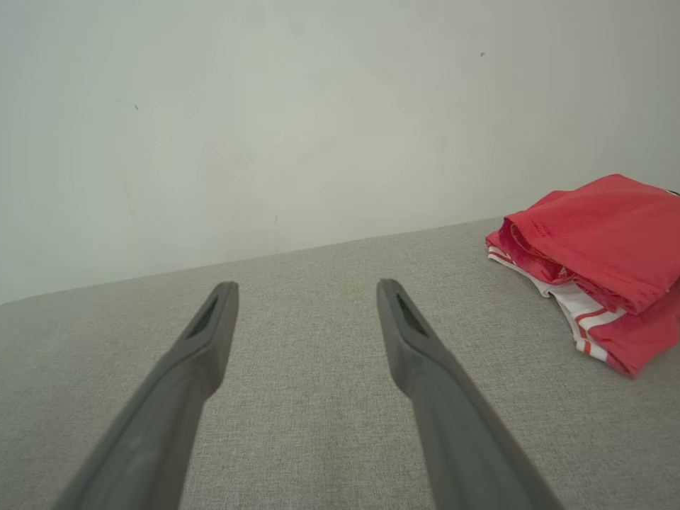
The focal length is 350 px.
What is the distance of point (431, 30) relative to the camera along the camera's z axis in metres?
0.541

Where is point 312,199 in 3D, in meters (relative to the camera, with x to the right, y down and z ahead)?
(-0.052, -0.102, 0.648)

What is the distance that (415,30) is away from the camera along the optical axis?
542 millimetres

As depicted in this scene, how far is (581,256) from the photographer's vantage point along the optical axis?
0.267 metres

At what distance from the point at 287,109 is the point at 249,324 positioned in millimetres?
402

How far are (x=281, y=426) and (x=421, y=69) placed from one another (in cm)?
54.8

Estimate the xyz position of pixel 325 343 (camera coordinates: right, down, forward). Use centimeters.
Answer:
(-1.2, 7.4, 28.7)

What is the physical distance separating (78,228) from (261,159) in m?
0.414

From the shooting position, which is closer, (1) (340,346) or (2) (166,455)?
(2) (166,455)

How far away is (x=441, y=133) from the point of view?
59.8 cm

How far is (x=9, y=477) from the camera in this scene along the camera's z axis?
0.712 ft

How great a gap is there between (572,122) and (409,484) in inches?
24.48

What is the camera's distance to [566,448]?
0.188 meters

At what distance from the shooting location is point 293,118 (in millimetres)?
594

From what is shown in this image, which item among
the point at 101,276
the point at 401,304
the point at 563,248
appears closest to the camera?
the point at 401,304

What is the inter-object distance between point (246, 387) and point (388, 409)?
0.108 metres

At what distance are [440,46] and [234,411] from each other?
571mm

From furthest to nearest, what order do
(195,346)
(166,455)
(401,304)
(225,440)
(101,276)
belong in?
(101,276) > (225,440) > (401,304) > (195,346) > (166,455)

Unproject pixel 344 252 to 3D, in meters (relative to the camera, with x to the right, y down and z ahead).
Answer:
(0.005, -0.003, 0.448)

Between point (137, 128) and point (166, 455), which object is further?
point (137, 128)

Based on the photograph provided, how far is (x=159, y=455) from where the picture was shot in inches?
2.25

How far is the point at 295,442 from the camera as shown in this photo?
21.2cm

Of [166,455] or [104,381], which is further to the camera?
[104,381]
